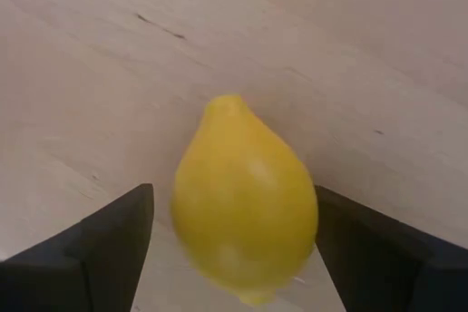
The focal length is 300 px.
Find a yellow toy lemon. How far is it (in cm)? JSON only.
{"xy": [244, 197], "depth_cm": 7.6}
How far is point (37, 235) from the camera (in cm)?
12.4
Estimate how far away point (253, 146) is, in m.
0.080
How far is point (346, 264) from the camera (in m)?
0.089
